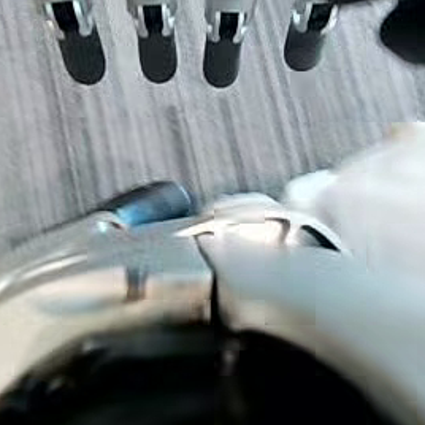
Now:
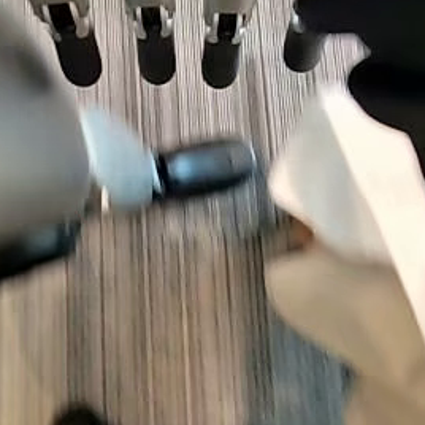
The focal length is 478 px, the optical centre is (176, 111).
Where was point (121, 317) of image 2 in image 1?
hidden
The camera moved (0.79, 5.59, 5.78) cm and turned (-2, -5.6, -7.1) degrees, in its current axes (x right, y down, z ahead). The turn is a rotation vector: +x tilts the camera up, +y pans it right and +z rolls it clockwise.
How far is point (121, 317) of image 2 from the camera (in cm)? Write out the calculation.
Match in image 1: hidden, so can't triangulate
Estimated depth ≈ 58.8 cm
